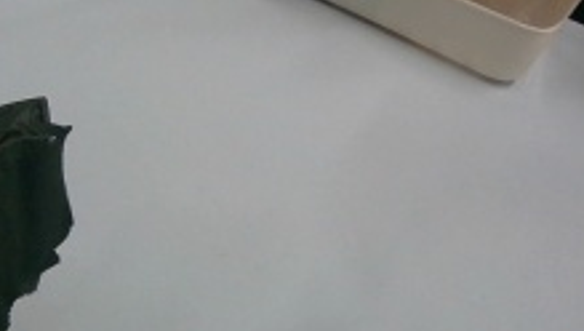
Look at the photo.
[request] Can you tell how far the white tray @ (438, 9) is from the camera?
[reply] 38.3 centimeters
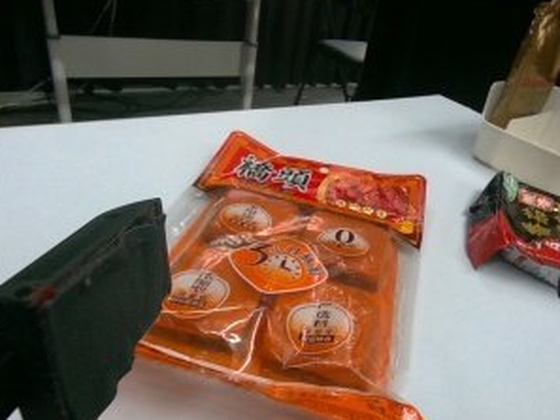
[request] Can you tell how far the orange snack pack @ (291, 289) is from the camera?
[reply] 22.7 centimeters
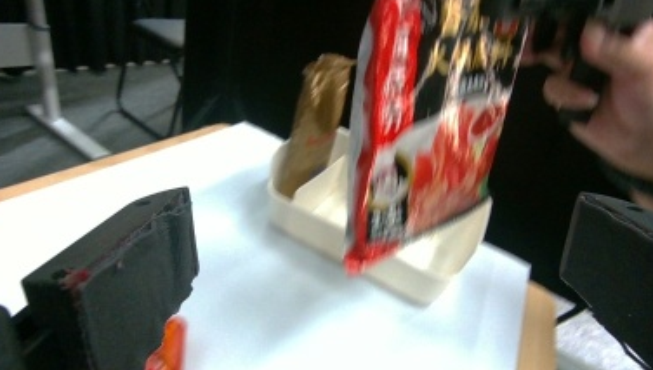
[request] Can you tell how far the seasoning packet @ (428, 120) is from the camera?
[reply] 24.2 centimeters
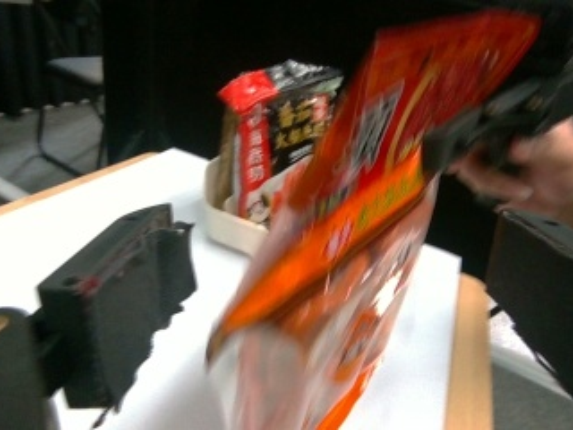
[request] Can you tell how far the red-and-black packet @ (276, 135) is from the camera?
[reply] 42.6 centimeters
